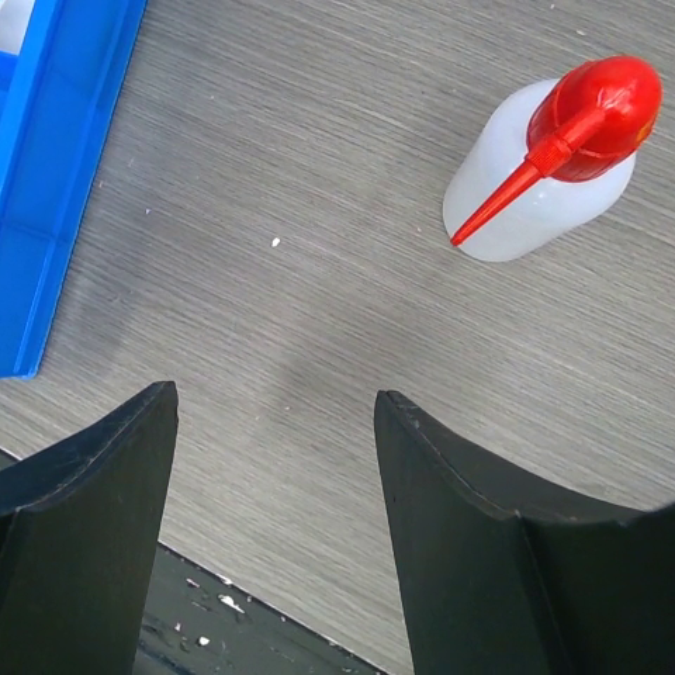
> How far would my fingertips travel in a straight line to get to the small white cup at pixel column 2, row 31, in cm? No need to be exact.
30 cm.
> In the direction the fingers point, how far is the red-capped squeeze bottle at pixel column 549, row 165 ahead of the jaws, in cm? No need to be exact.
7 cm.
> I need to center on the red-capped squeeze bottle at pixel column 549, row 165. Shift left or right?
Right.
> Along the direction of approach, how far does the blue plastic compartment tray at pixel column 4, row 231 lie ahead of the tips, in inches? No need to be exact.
5 in.
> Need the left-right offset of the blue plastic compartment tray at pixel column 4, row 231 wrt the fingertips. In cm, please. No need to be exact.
Left 14 cm.
